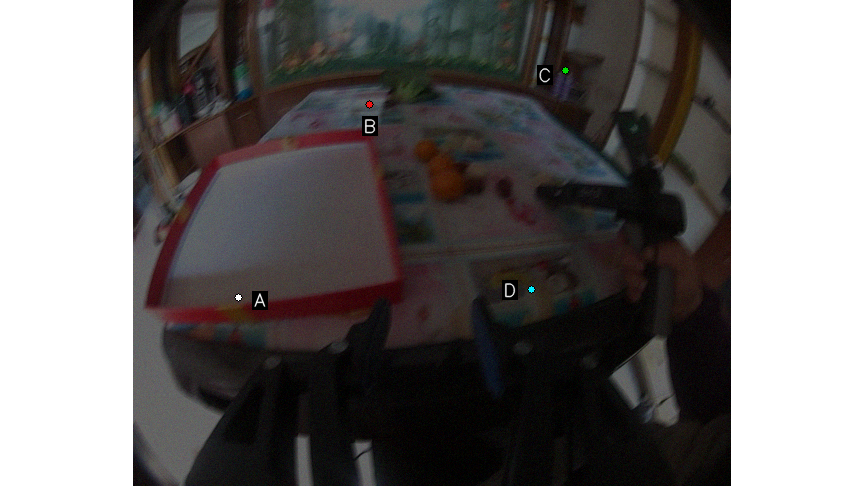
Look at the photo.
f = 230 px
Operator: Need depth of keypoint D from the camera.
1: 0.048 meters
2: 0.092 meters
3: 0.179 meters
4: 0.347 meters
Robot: 3
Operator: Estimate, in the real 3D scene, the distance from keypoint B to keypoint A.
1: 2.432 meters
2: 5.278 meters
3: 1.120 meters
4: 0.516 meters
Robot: 4
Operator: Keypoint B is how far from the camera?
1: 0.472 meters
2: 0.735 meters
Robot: 1
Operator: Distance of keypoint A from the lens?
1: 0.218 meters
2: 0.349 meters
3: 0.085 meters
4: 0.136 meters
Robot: 4
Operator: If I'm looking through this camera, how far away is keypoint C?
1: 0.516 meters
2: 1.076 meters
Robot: 2
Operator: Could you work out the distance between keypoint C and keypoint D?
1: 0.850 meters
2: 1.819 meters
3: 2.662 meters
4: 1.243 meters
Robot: 2
